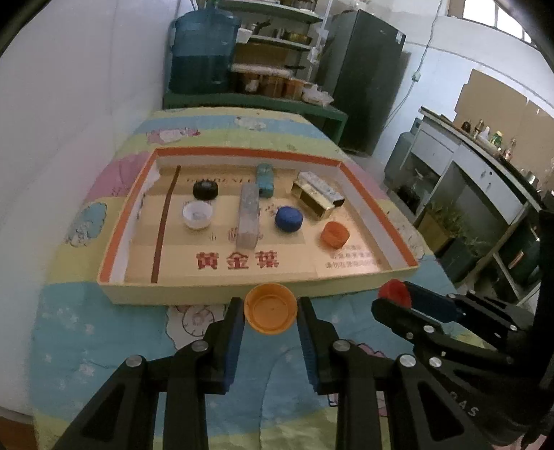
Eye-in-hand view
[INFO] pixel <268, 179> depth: 11.4 in
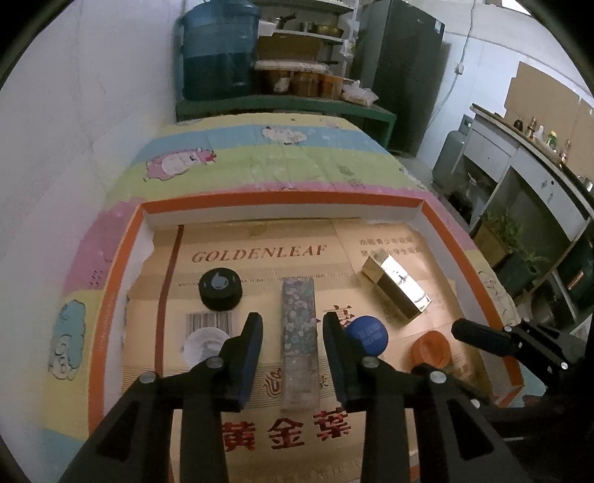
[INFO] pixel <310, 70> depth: 23.7 in
